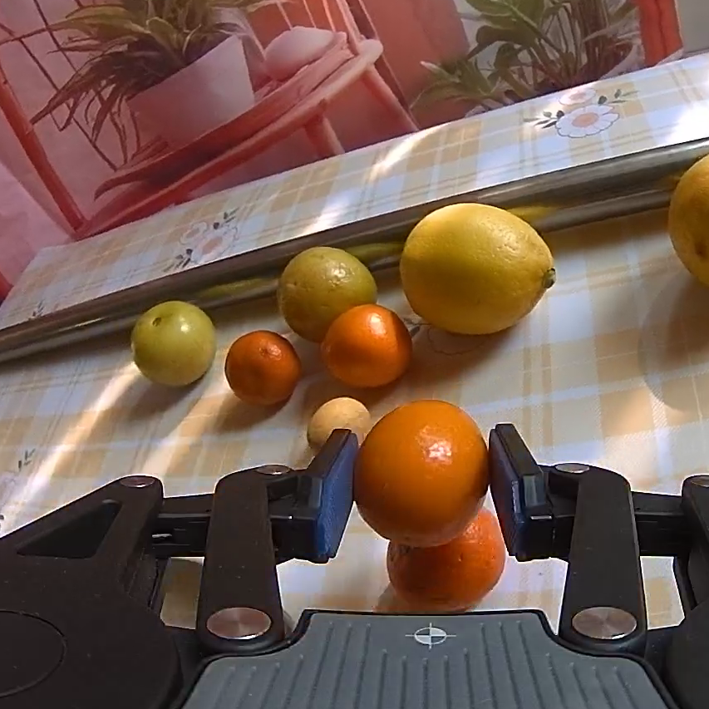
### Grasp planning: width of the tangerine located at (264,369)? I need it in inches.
~1.4 inches

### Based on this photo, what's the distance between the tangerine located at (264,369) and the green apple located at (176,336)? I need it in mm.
~63 millimeters

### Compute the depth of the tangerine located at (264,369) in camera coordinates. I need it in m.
~0.273 meters

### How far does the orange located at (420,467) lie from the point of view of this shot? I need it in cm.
~12.4 centimeters

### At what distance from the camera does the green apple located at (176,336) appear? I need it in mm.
~302 millimeters

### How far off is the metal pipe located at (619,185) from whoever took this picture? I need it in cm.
~26.8 centimeters

